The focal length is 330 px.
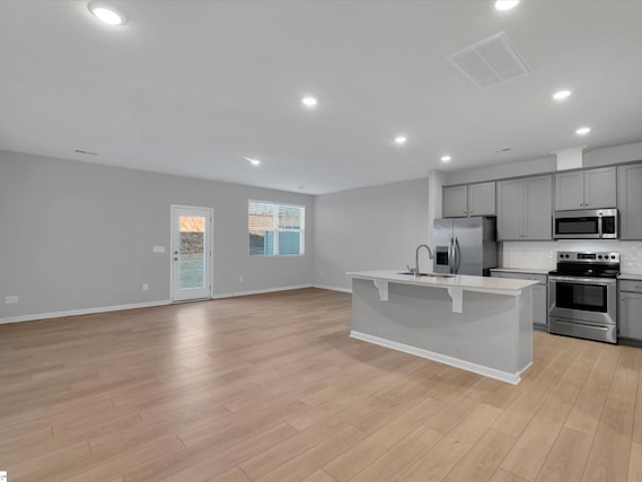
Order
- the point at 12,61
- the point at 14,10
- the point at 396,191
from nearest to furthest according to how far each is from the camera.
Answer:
1. the point at 14,10
2. the point at 12,61
3. the point at 396,191

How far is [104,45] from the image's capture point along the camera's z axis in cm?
239

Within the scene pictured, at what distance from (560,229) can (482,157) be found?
1565 mm

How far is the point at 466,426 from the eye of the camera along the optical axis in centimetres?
226

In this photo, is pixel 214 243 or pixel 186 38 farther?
pixel 214 243

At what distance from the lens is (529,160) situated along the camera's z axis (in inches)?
203

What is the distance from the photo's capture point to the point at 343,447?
80.8 inches

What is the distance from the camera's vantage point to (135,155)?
538 centimetres

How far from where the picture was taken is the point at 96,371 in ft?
11.0

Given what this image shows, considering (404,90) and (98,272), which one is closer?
(404,90)

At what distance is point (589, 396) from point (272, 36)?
12.3 ft

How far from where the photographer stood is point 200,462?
195cm

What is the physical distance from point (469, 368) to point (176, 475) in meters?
2.65

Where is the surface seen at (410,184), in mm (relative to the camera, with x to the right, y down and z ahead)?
(1979, -1243, 7156)

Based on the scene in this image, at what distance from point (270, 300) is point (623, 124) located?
20.9ft

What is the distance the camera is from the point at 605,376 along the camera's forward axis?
306cm

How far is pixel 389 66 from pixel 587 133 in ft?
10.1

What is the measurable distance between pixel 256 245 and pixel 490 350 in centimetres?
629

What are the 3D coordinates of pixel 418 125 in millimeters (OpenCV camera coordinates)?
(1161, -1368, 3856)

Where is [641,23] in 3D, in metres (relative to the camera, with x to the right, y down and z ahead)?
(2.02, -1.37, 1.98)

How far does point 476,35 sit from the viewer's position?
2146 millimetres

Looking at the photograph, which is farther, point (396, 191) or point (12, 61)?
point (396, 191)

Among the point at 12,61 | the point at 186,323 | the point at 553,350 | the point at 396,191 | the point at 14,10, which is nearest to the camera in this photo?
the point at 14,10
